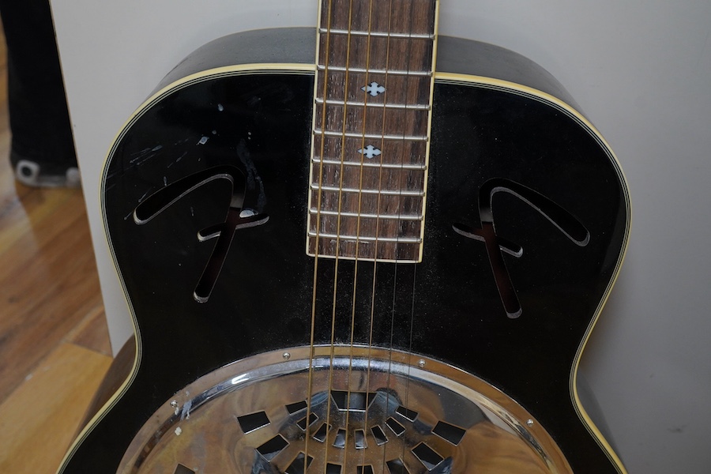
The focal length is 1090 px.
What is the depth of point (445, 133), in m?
0.531
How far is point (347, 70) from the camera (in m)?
0.515
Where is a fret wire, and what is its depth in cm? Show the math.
Location: (378, 34)
Opposite edges: (318, 30), (434, 37)
Span in pixels = √((434 - 318)² + (37 - 30)²) = 116 px
True span ≈ 5.4 cm
Depth = focal length · true span / span in pixels = 1090 · 5.4 / 116 = 50.7 cm
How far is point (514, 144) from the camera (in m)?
0.531
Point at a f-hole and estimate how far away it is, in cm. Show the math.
Location: (512, 247)
Opposite edges: (501, 301), (534, 190)
Span in pixels = √((534 - 501)² + (301 - 190)²) = 116 px
True span ≈ 5.8 cm
Depth = focal length · true span / span in pixels = 1090 · 5.8 / 116 = 54.5 cm
